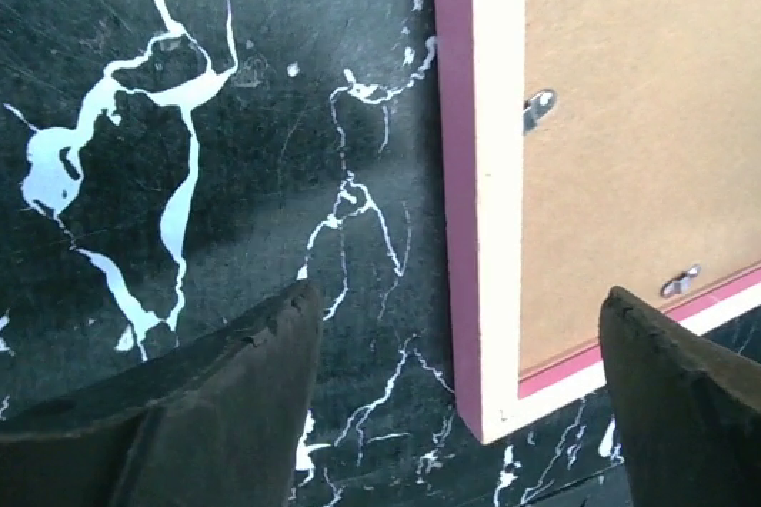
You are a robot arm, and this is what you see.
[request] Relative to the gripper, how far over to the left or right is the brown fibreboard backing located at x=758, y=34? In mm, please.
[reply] 109 mm right, roughly.
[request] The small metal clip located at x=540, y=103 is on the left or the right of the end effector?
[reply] Right, no doubt.
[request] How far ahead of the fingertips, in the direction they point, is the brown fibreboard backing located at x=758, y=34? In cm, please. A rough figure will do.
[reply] About 11 cm, forward only.
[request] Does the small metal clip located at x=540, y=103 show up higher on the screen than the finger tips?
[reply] Yes.
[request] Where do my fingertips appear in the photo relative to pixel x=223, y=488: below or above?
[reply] In the photo, the fingertips are above pixel x=223, y=488.
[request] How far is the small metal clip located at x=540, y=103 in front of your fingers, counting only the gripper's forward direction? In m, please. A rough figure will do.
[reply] The small metal clip located at x=540, y=103 is 0.06 m ahead.
